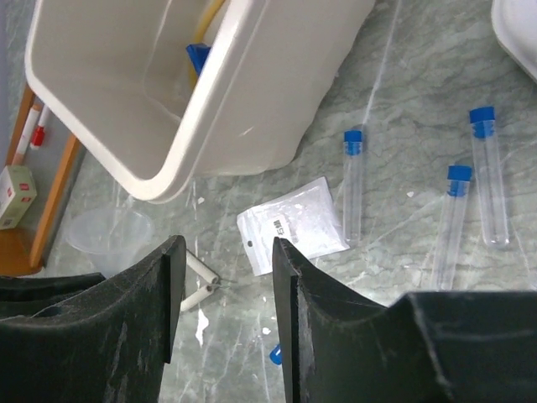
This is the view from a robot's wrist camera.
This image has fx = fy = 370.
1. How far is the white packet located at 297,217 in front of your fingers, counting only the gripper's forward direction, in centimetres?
Approximately 10.2 cm.
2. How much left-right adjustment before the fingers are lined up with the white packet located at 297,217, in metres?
From here, 0.050 m right.
